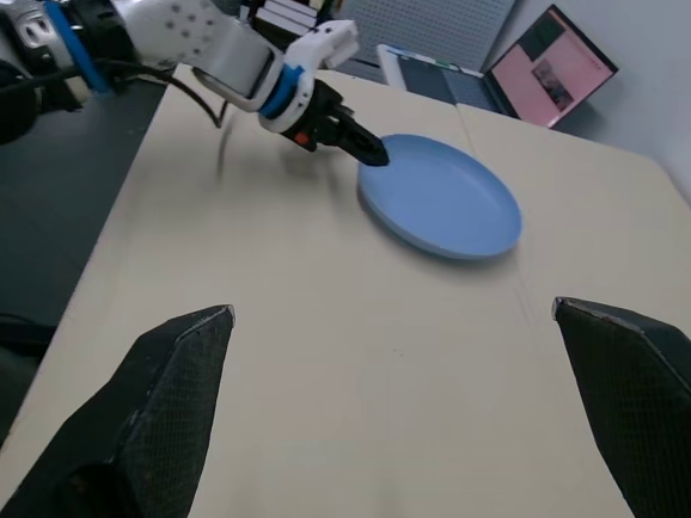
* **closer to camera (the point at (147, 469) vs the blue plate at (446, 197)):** The point at (147, 469).
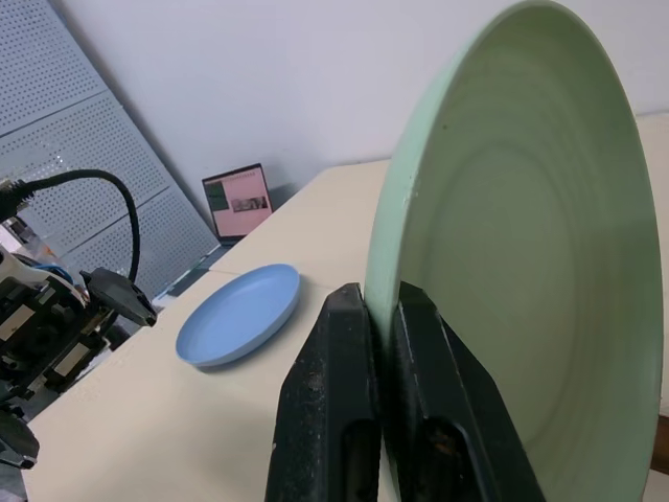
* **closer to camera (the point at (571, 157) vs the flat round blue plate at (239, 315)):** The point at (571, 157).
